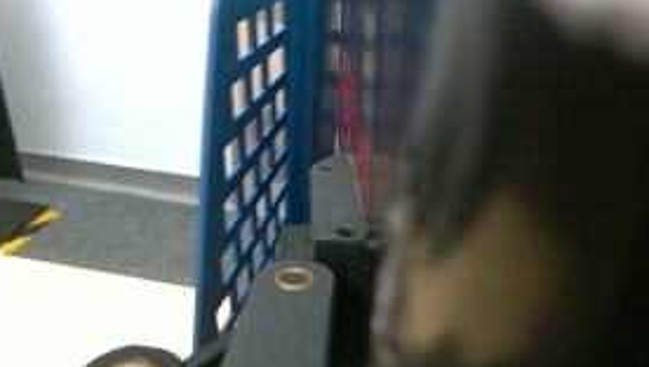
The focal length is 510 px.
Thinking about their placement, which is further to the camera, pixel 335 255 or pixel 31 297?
pixel 31 297

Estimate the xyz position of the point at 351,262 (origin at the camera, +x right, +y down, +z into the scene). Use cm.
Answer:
(0.5, 1.4, 9.1)

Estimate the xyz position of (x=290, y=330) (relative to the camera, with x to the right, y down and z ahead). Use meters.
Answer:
(-0.005, 0.019, 0.068)

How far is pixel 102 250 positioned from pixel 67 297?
1.080 m

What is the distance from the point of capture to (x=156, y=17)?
1.382 m

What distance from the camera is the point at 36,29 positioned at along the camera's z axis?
1.457 meters

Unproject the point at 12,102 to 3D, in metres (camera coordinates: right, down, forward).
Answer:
(-0.990, -0.258, 1.594)

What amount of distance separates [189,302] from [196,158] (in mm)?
1231

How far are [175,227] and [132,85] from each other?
0.439 metres

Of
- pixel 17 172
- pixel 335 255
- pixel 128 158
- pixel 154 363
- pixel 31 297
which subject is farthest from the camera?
pixel 128 158

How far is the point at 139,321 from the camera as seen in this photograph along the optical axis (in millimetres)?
391

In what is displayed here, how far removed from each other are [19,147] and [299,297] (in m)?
1.900

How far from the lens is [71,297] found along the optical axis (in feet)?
1.347

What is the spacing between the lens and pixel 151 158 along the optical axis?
5.321ft

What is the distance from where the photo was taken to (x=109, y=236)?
1.463 meters

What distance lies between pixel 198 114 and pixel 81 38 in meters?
0.396

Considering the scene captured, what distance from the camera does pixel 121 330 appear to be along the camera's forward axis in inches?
15.05

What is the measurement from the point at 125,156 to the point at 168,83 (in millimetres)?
317

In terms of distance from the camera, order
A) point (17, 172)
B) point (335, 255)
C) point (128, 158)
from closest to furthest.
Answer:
point (335, 255) → point (17, 172) → point (128, 158)

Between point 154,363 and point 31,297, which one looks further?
point 31,297

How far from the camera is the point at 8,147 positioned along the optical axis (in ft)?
4.631

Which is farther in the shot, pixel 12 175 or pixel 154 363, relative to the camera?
pixel 12 175

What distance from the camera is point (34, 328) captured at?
38.2 centimetres
